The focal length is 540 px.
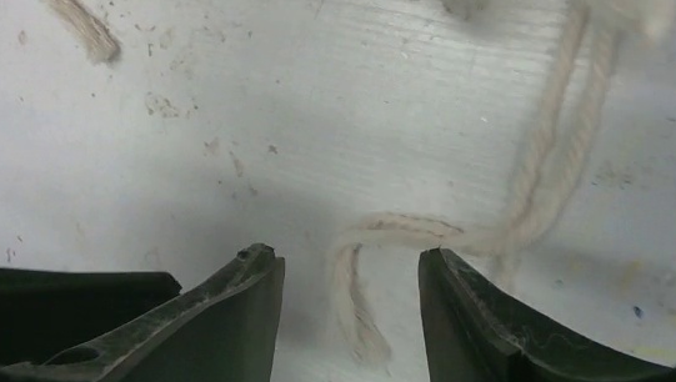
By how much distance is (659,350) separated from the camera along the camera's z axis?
19.0 cm

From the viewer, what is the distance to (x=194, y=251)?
10.82 inches

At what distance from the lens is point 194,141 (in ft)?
0.87

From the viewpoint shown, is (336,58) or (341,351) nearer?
(336,58)

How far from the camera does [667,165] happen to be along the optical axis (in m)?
0.18

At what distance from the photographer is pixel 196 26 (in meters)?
0.25

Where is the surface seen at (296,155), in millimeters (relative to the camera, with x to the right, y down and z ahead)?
(-18, -16, 242)

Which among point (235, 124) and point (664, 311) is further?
point (235, 124)

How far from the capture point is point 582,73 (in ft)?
0.62

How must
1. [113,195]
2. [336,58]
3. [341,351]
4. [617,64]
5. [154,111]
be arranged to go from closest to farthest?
[617,64] < [336,58] < [341,351] < [154,111] < [113,195]

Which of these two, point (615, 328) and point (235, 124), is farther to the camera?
point (235, 124)

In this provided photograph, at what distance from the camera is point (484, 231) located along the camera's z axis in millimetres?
212

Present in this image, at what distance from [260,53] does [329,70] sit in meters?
0.04

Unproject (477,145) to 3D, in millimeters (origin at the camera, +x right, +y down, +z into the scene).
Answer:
(54, -18, 208)

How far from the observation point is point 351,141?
230 mm

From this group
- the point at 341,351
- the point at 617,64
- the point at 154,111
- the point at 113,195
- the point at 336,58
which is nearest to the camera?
the point at 617,64

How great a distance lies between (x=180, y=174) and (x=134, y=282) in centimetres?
7.6

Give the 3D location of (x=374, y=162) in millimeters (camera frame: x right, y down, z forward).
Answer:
(15, -12, 227)

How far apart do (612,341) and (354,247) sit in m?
0.11

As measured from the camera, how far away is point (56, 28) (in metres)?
0.29

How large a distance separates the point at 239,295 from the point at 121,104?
0.681ft

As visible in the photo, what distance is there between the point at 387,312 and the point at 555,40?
12.9 centimetres
